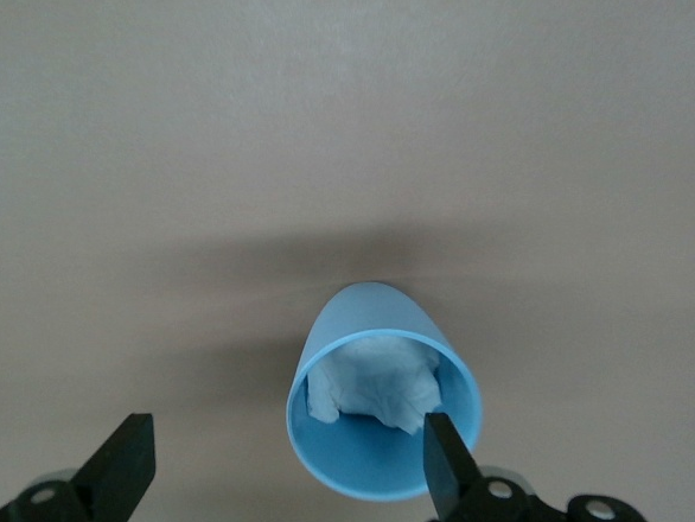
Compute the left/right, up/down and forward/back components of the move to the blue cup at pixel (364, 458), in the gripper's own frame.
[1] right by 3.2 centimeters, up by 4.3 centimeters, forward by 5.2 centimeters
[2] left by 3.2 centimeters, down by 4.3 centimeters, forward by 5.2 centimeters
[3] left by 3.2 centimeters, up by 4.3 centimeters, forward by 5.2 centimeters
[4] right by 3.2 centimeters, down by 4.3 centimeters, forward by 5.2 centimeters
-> 4
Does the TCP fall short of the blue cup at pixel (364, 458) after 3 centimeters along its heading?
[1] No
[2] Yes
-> 2
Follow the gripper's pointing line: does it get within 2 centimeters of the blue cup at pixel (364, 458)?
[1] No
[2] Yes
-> 1
